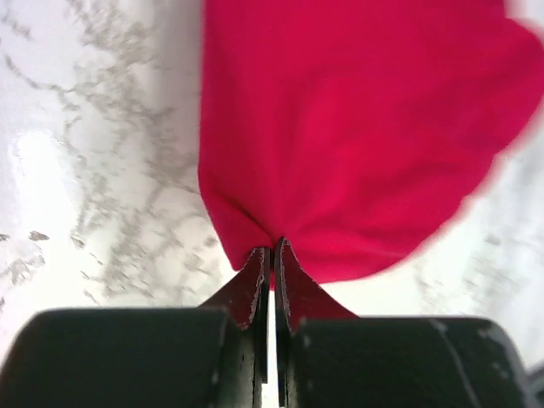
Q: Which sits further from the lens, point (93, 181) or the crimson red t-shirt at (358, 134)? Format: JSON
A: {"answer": "crimson red t-shirt at (358, 134)"}
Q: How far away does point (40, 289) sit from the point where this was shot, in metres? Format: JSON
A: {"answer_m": 0.185}
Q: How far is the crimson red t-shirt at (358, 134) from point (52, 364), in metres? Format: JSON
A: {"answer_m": 0.222}
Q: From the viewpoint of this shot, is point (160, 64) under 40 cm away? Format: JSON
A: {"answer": true}
